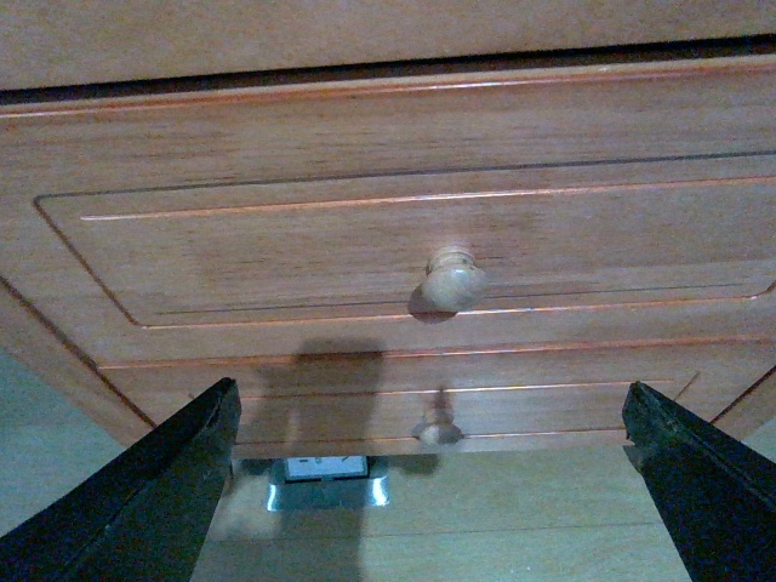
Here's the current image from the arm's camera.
Looking at the gripper, is the drawer at [364, 230] off to its left or its right?
(A) right
(B) left
B
What's the distance between the gripper's fingertips and the knob at [451, 280]?
(A) 77 millimeters
(B) 49 millimeters
A
Along the gripper's pointing direction, would the drawer at [364, 230] lie beyond a 170 millimeters advance?
(A) No
(B) Yes
A
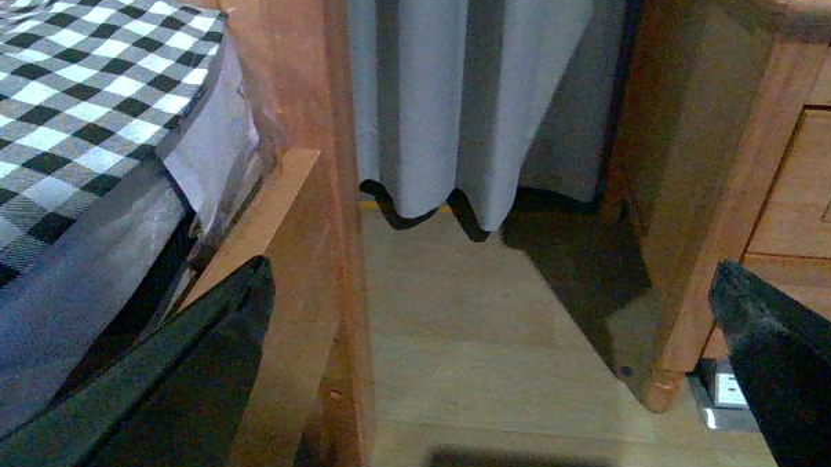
Looking at the gripper, is the black-and-white checked cover at [97, 90] off to its left or its right?
(A) right
(B) left
B
Along the gripper's pointing direction, would the black-and-white checked cover at [97, 90] lie beyond a 280 millimeters advance?
(A) Yes
(B) No
B
